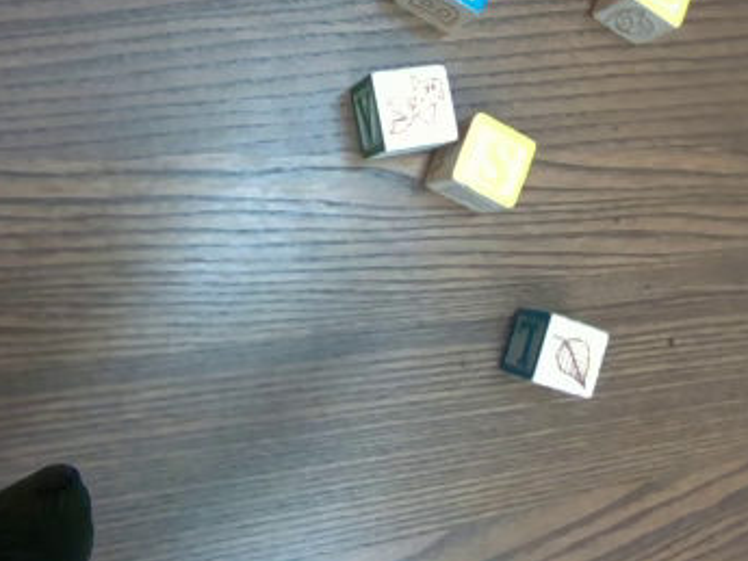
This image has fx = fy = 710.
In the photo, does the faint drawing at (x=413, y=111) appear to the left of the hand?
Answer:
Yes.
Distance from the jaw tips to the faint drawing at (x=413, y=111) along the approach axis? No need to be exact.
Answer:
About 0.19 metres.
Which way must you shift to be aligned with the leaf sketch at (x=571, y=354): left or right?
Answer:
Right.
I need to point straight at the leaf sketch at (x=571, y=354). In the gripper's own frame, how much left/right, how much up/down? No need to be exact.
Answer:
0.05 metres to the right; 0.09 metres down.
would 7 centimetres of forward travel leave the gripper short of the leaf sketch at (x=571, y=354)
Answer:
Yes.
